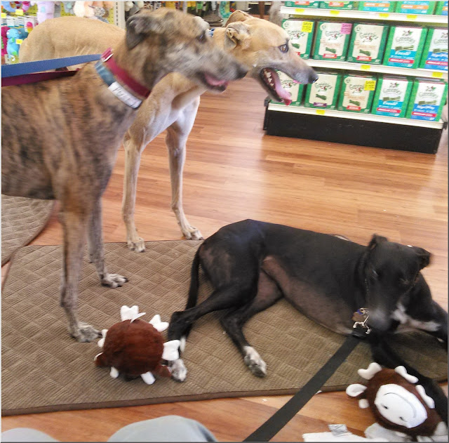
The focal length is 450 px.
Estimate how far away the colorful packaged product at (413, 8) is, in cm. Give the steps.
Endpoints: (395, 7), (435, 8)
Actual size ~ 30.1 cm
Size in pixels = sqrt((435 - 395)**2 + (8 - 7)**2) = 40 px
Distance = focal length * actual size / size in pixels = 450 * 30.1 / 40 = 338.6 cm
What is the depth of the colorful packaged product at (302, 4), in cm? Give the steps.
Endpoints: (284, 4), (319, 4)
Actual size ~ 29.2 cm
Size in pixels = 319 - 284 = 35 px
Distance = focal length * actual size / size in pixels = 450 * 29.2 / 35 = 375.4 cm
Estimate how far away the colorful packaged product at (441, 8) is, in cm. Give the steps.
Endpoints: (441, 0), (441, 15)
Actual size ~ 11.0 cm
Size in pixels = 15 - 0 = 15 px
Distance = focal length * actual size / size in pixels = 450 * 11.0 / 15 = 330.0 cm
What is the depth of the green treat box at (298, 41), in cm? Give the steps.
Endpoints: (304, 20), (304, 59)
Actual size ~ 32.7 cm
Size in pixels = 59 - 20 = 39 px
Distance = focal length * actual size / size in pixels = 450 * 32.7 / 39 = 377.3 cm
